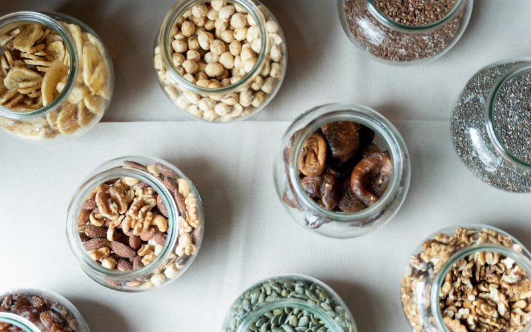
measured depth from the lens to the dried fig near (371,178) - 65.9 cm
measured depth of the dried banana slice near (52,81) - 69.1 cm
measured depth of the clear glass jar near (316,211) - 64.5 cm
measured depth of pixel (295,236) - 73.4 cm
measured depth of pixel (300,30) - 74.7 cm
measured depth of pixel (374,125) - 65.7 cm
